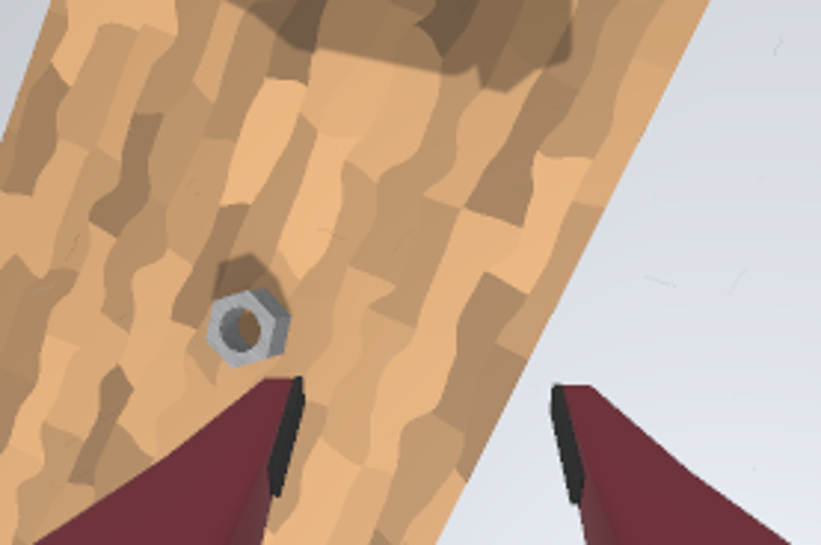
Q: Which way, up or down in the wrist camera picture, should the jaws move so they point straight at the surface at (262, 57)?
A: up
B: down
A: A
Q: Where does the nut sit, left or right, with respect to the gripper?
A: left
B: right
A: A
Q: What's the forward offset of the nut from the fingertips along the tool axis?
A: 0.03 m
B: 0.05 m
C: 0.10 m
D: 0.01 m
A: C
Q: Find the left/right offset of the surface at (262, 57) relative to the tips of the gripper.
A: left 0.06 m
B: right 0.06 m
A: A
